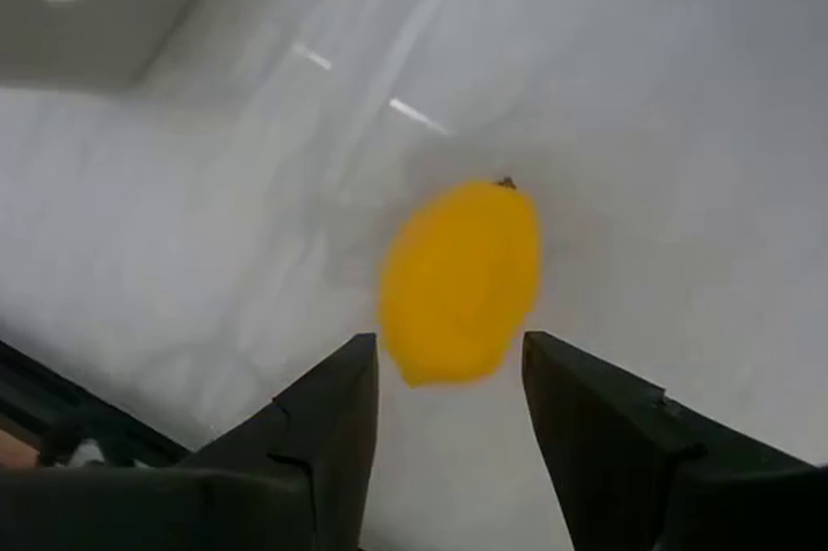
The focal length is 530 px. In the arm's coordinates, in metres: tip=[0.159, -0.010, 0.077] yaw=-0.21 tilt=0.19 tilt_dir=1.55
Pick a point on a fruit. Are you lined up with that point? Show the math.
Fruit: pixel (461, 283)
Going straight down, the gripper lands at: (439, 307)
Error right in the picture ≈ 0.007 m
Error up in the picture ≈ 0.008 m
Picture right, in the arm's axes = (cos(yaw), sin(yaw)) = (cos(-0.21), sin(-0.21)) = (0.978, -0.208)
Picture up, in the arm's axes = (-sin(yaw), cos(yaw)) = (0.208, 0.978)
Move = error right × picture right + error up × picture up = 0.007 × (0.978, -0.208) + 0.008 × (0.208, 0.978) = (0.009, 0.006) m
New position = tip + move = (0.159, -0.010) + (0.009, 0.006) = (0.168, -0.004) m
Distance to move = √(0.009² + 0.006²) = 0.011 m
Lined up (within 0.02 m)? 0.011 < 0.02, so yes
